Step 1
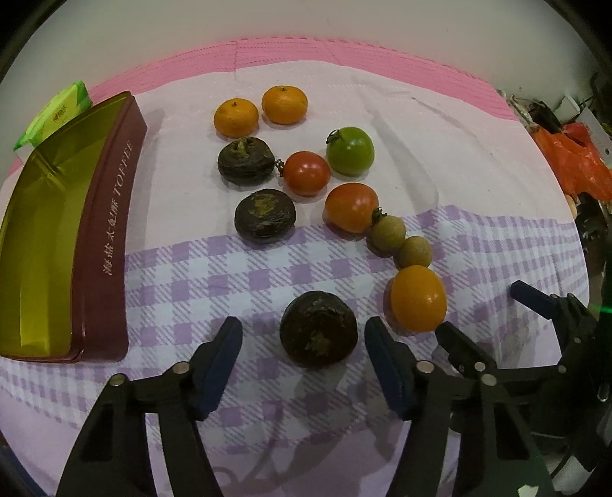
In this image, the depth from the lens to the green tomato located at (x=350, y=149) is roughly 5.9 inches.
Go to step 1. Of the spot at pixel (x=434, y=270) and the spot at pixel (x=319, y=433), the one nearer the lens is the spot at pixel (x=319, y=433).
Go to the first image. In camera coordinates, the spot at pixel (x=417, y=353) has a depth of 5.3 inches.
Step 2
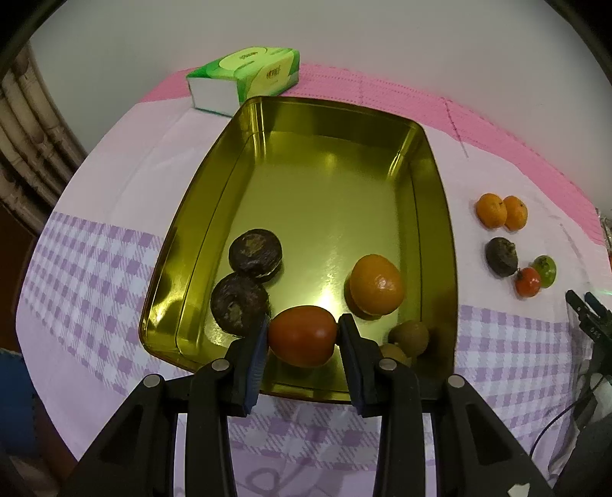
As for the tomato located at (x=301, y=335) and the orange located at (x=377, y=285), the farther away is the orange.
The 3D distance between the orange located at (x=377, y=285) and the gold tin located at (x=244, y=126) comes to 7.4 inches.
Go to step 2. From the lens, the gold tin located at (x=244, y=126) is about 7.8 inches away.
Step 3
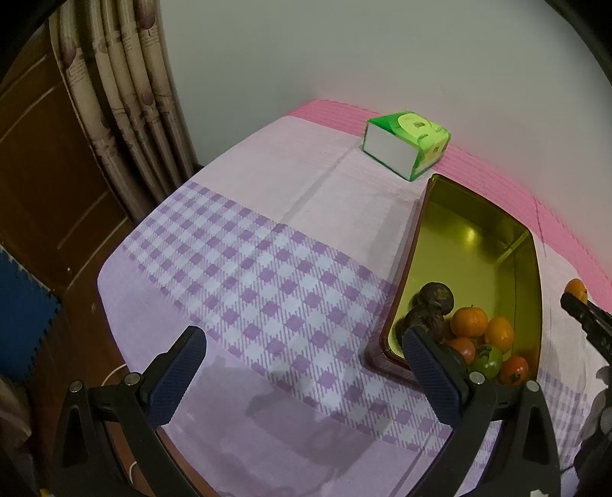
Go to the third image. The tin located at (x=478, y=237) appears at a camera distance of 10.2 inches.
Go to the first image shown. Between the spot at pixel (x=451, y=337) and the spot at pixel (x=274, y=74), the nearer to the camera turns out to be the spot at pixel (x=451, y=337).
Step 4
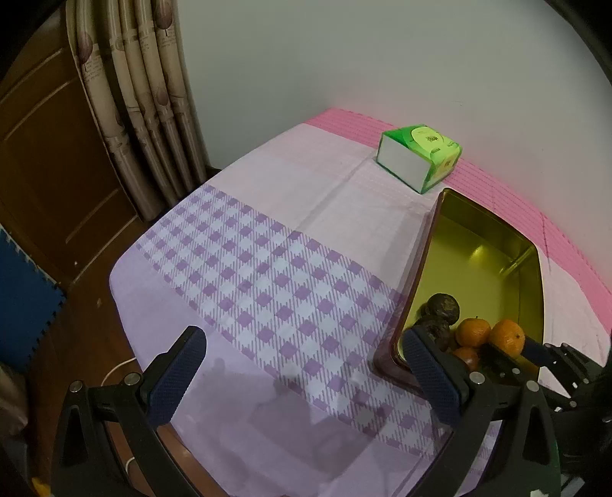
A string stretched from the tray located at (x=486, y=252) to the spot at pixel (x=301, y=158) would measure 12.5 inches.
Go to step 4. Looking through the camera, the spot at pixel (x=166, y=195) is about 36.4 inches away.
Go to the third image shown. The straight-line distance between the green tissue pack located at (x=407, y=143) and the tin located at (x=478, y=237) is 6.4 inches.
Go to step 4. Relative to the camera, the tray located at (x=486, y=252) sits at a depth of 10.2 inches.
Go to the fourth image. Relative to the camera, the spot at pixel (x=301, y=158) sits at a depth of 14.0 inches.
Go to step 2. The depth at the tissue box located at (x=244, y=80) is 7.9 inches.
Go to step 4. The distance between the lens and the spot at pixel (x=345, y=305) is 8.7 inches.
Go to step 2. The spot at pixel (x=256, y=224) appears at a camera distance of 7.3 inches.
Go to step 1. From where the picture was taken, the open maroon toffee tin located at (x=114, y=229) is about 4.8 inches away.
